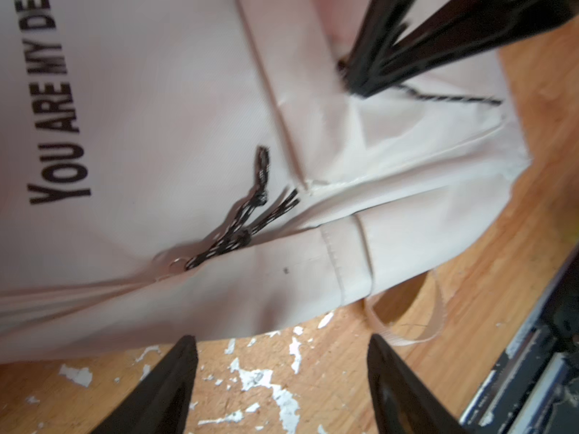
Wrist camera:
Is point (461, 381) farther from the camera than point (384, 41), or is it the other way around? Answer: point (461, 381)
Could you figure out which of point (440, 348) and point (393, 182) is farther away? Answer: point (440, 348)
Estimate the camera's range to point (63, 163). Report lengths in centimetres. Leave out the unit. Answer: 12.5
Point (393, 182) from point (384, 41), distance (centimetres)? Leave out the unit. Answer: 7.8
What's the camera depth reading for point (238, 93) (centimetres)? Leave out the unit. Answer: 15.4
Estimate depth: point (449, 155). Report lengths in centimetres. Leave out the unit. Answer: 17.5
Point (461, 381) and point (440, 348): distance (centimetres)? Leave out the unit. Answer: 3.4
